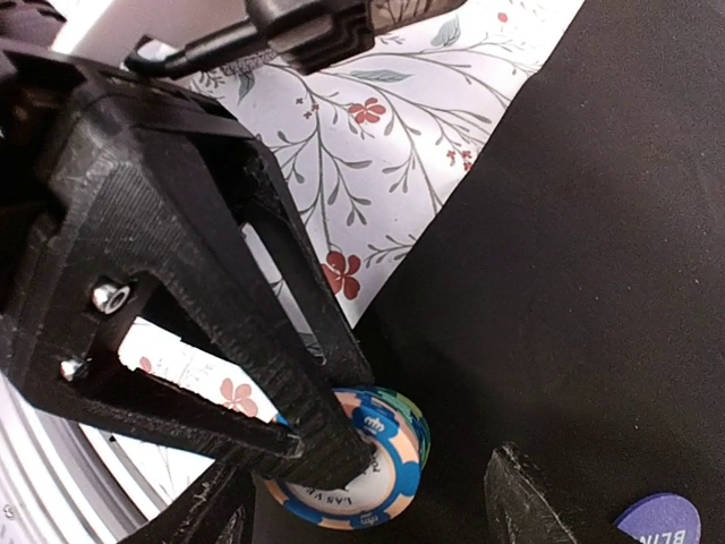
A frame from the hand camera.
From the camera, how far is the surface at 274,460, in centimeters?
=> That's 7.3 cm.
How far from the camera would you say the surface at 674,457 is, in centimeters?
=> Approximately 9.8 cm.
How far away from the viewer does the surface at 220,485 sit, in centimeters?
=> 7.3 cm from the camera.
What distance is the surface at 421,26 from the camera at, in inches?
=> Around 6.6 in.
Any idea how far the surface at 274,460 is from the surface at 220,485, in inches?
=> My estimate is 0.6 in.
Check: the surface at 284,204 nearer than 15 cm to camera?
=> yes
